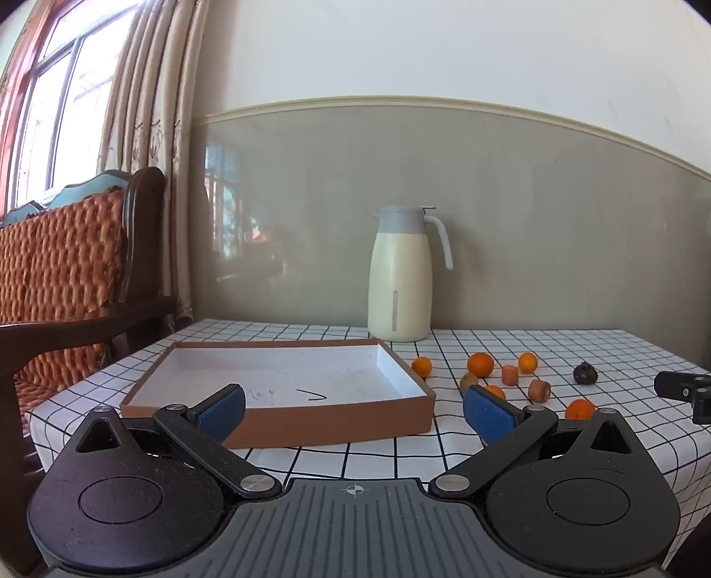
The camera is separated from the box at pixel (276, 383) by 46 centimeters.
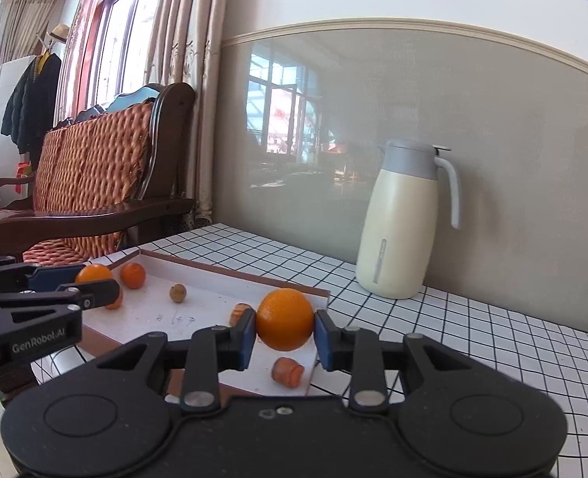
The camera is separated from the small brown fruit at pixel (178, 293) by 39 centimeters.
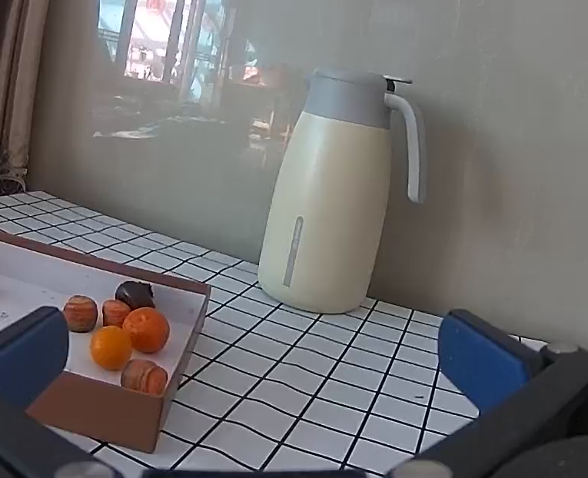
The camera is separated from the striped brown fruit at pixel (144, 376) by 40 centimeters.
